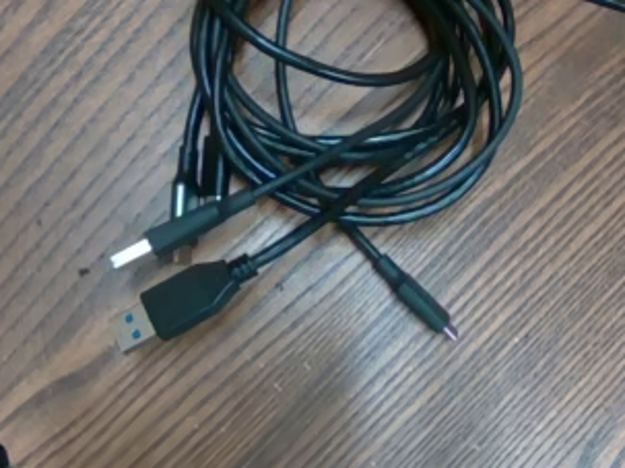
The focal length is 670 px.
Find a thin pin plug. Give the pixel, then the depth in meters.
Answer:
(423,310), 0.243 meters

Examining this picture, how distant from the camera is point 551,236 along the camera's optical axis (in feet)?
0.842

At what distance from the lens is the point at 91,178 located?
252 mm

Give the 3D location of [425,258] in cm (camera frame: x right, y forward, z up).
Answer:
(4.3, 25.3, -0.9)

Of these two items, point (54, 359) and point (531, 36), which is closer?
point (54, 359)

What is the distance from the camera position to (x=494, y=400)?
0.247 m

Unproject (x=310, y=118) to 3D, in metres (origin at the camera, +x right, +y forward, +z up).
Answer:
(0.000, 0.258, 0.044)

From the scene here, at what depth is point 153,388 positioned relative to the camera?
0.797ft

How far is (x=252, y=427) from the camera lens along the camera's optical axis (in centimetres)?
24.2

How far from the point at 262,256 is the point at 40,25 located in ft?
0.426

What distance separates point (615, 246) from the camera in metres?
0.257

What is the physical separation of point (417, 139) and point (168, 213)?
95mm

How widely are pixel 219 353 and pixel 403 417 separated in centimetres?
7.1

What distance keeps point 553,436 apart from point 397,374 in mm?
64

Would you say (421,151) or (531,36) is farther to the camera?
(531,36)

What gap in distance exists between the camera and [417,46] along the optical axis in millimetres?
264

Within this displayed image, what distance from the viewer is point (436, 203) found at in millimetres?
230
